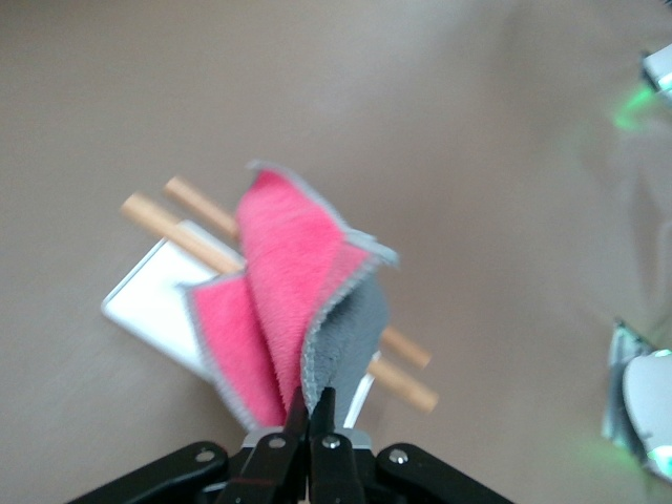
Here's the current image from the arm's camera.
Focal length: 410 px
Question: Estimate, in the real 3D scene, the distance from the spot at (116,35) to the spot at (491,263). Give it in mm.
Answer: Estimated: 527 mm.

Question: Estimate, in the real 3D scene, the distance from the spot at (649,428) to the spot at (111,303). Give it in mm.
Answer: Estimated: 643 mm.

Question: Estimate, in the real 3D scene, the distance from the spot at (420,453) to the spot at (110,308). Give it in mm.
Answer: Estimated: 304 mm.

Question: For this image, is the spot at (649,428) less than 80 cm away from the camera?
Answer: yes

